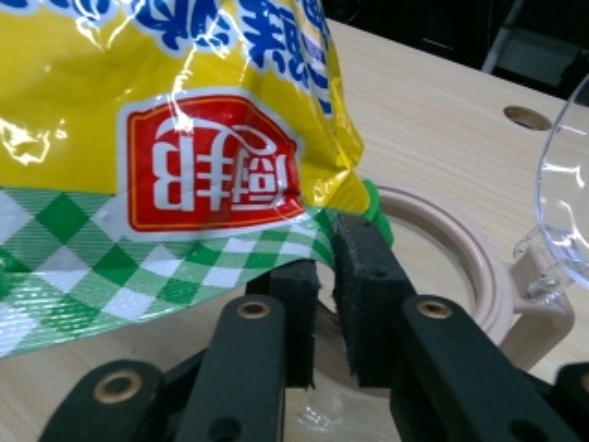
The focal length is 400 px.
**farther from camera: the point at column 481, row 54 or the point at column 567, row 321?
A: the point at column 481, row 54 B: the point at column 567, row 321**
A

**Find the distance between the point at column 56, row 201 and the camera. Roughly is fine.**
0.07 m.

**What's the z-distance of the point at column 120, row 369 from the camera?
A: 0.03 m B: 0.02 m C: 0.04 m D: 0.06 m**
D

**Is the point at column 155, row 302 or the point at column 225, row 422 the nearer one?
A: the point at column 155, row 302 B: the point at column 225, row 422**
B

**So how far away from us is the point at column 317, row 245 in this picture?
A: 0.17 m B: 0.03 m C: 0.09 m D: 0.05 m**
C

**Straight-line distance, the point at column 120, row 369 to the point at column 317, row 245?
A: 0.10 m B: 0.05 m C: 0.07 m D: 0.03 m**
B

